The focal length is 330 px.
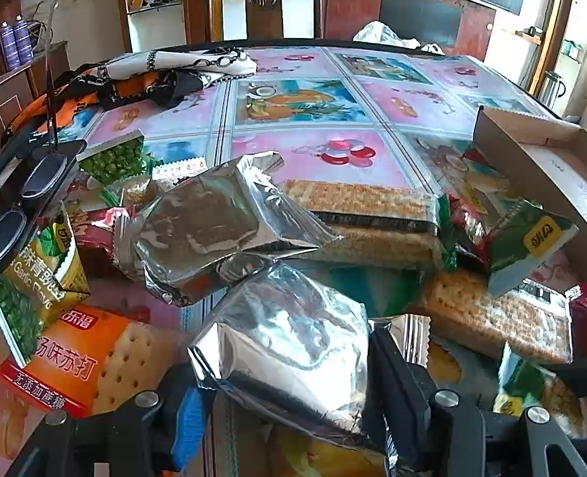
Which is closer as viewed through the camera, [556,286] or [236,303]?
[236,303]

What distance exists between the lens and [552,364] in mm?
112

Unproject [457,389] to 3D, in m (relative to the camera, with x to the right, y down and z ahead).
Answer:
(0.076, 0.069, 0.125)

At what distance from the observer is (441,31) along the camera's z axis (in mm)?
1418

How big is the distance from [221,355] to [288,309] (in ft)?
0.090

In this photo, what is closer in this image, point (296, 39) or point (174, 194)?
point (174, 194)

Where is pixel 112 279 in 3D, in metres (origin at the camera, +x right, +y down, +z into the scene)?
(-0.101, 0.022, 0.160)

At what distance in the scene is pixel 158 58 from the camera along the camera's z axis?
31.1 cm

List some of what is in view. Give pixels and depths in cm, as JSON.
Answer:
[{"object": "foil pack", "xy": [292, 359], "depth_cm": 9.2}]

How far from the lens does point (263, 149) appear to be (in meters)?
0.248

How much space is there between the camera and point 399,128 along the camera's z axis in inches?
11.30

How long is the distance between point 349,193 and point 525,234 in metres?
0.096

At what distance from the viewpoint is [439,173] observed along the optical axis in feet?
0.785

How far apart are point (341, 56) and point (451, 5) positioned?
5.023 ft

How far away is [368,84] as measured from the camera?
0.373 meters

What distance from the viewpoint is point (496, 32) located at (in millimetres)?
1454

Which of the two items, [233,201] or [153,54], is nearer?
[233,201]

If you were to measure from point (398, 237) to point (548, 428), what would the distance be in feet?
0.353
